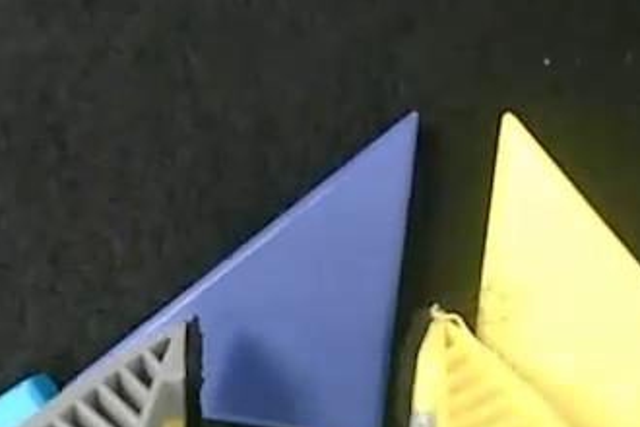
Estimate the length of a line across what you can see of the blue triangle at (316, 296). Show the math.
Actual size ~ 2.8 cm
Endpoints: (264, 230), (387, 385)
Size in the image = sqrt((387 - 264)**2 + (385 - 230)**2) = 198 px
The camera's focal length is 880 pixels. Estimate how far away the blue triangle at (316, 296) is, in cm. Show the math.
Depth = focal length * actual size / size in the image = 880 * 2.8 / 198 = 12.4 cm
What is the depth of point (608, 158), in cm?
12.6
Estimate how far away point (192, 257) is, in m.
0.13
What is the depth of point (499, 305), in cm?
12.4
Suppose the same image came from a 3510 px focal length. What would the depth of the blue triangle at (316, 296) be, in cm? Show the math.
Depth = focal length * actual size / size in the image = 3510 * 2.8 / 198 = 49.6 cm
